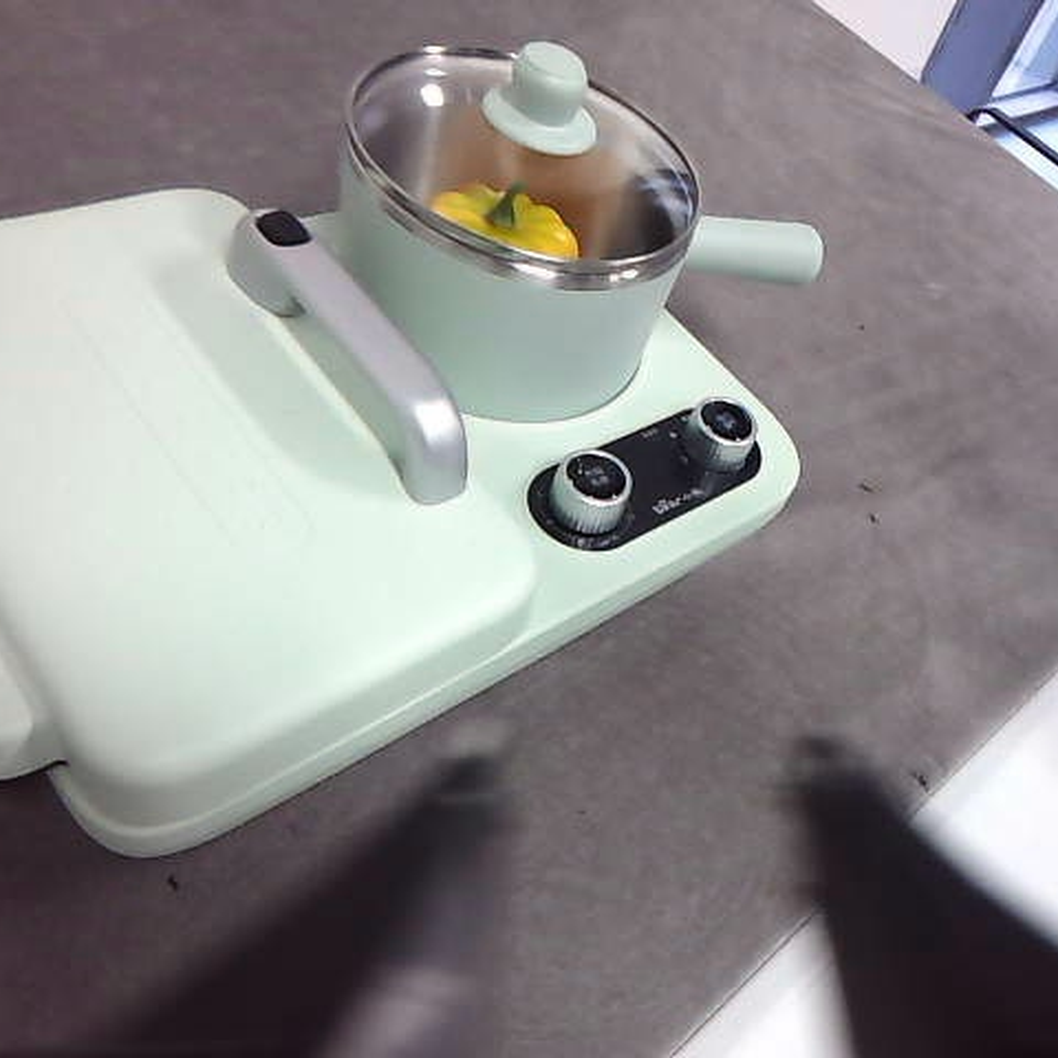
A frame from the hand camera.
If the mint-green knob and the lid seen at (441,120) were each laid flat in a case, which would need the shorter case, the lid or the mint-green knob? the mint-green knob
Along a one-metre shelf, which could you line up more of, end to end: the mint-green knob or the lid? the mint-green knob
